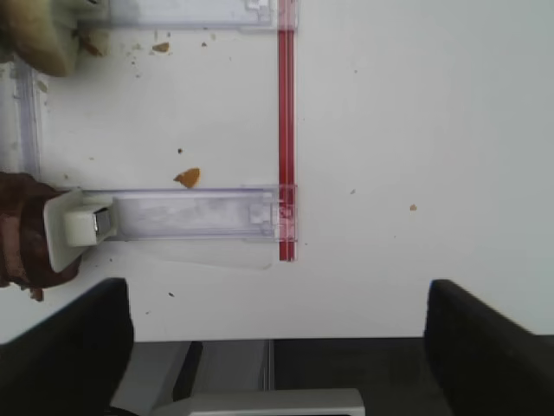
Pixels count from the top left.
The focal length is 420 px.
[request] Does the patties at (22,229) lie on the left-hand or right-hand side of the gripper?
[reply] Left for the patties at (22,229).
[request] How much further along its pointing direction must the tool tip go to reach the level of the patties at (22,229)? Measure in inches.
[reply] Looks like 3.9 in.
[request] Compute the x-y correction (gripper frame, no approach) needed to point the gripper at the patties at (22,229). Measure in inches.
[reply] It's 5.2 in to the left and 0.9 in down in the gripper's frame.
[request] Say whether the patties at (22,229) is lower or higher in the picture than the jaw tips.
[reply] The patties at (22,229) is higher in the picture.
